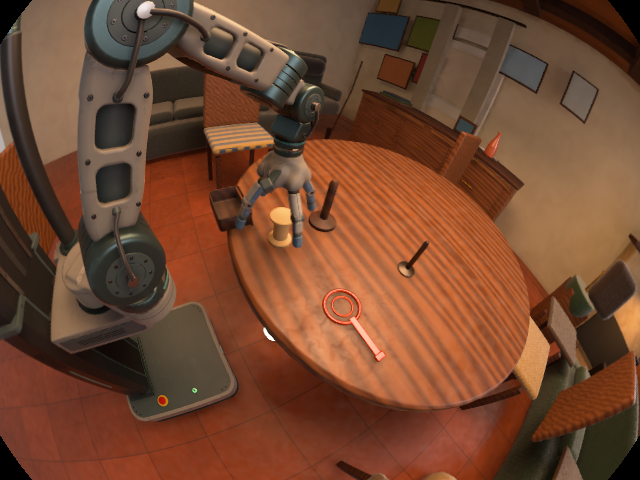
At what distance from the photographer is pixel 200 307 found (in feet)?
2.941

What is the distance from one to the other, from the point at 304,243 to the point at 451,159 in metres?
1.387

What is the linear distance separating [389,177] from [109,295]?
3.747 feet

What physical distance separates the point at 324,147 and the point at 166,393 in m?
1.379

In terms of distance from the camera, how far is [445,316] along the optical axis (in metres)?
0.566

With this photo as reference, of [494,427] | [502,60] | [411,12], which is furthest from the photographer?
[411,12]

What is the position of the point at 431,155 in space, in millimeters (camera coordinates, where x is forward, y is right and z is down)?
(2075, 1178, -893)

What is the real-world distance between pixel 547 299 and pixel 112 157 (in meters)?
3.027

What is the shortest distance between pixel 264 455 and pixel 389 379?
33.21 inches

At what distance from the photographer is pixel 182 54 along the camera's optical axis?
5.43 inches

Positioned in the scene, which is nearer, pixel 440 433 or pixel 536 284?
pixel 440 433

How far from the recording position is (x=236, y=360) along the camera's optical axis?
0.991m

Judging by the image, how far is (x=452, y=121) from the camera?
2.541m

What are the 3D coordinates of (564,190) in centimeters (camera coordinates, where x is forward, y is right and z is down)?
(158.7, 308.5, -62.5)

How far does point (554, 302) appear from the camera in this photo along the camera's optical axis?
3.544 ft

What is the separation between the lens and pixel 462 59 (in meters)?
1.977

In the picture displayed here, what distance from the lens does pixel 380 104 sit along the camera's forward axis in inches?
93.25

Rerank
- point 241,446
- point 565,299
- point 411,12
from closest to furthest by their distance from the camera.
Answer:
point 241,446 < point 565,299 < point 411,12

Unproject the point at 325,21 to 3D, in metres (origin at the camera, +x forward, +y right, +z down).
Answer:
(2.691, 0.098, -3.901)

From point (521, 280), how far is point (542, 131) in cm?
255.6

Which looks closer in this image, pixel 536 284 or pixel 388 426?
pixel 388 426

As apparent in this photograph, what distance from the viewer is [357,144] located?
129.8cm

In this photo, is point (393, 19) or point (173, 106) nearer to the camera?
point (173, 106)
